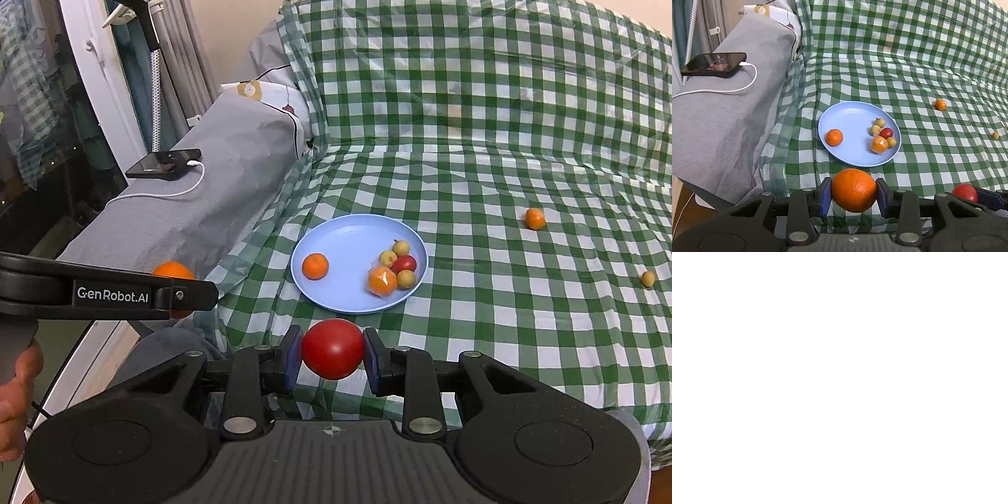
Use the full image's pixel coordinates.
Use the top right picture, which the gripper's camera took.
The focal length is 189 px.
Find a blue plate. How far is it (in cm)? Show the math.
Location: (852, 117)
Opposite edges: (822, 113), (896, 154)
Span in the image = √((896 - 822)² + (154 - 113)²) = 85 px
Real span ≈ 19.6 cm
Depth = focal length × real span / span in the image = 189 × 19.6 / 85 = 43.6 cm
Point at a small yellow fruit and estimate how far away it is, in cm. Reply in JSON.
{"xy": [995, 135], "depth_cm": 53.0}
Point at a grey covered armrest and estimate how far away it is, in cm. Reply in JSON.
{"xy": [724, 109], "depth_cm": 25.5}
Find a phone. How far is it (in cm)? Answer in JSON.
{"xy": [714, 64], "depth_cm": 27.7}
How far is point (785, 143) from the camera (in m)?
0.371
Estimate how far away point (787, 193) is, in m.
0.296
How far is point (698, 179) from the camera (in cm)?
18.4
